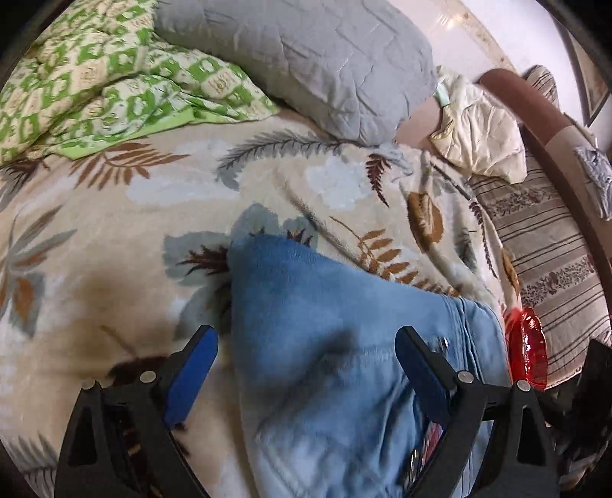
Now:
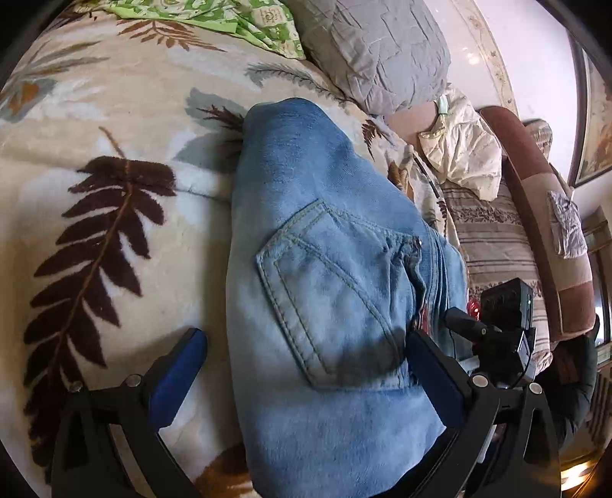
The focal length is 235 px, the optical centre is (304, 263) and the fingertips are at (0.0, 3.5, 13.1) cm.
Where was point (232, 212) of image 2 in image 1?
[236, 384]
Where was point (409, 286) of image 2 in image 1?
[412, 420]
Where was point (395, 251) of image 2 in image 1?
[402, 388]
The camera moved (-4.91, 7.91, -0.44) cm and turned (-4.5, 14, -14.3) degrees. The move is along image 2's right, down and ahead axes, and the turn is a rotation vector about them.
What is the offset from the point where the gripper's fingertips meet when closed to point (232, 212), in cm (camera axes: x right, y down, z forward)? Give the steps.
Match in image 1: (236, 384)
Lens distortion: too large to triangulate
Depth by eye ≈ 12.1 cm
Right of the camera ≈ -3.9 cm
Down from the camera ≈ -2.7 cm
Offset = (right, down, depth) − fingertips = (-3.9, -2.7, 12.1) − (0.0, 3.5, 13.1) = (-3.9, -6.2, -1.0) cm
Between the fingers? no
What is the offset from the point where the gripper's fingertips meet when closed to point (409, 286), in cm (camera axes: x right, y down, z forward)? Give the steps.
Match in image 1: (412, 420)
Lens distortion: too large to triangulate
Depth by eye ≈ 13.5 cm
Right of the camera ≈ 6.5 cm
Down from the camera ≈ 1.5 cm
Offset = (right, down, depth) − fingertips = (6.5, 1.5, 13.5) − (0.0, 3.5, 13.1) = (6.5, -2.0, 0.4) cm
Between the fingers? no
